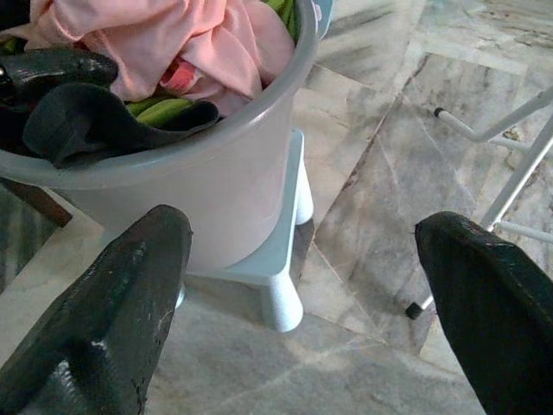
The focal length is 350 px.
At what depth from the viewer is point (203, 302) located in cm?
73.0

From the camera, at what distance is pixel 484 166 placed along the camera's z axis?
2.859 ft

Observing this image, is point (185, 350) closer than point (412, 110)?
Yes

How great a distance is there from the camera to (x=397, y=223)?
2.653 ft

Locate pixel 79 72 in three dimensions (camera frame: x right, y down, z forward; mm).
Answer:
(-122, -82, 209)

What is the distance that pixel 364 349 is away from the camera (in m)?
0.680

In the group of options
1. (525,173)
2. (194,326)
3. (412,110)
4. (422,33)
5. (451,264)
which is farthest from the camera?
(422,33)

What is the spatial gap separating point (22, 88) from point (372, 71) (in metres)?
1.012

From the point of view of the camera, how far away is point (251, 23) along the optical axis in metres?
0.257

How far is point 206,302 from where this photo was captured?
73.0 cm

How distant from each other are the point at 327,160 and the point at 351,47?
1.465 feet

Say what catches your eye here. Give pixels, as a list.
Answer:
- tub (215, 198)

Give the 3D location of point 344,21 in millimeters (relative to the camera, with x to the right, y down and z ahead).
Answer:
(222, -625, 1165)

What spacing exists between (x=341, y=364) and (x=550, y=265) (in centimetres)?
50.9

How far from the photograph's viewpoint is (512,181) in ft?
2.035

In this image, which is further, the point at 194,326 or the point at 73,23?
the point at 194,326

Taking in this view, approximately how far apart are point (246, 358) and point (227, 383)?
0.056 m

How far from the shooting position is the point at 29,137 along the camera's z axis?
0.571 feet
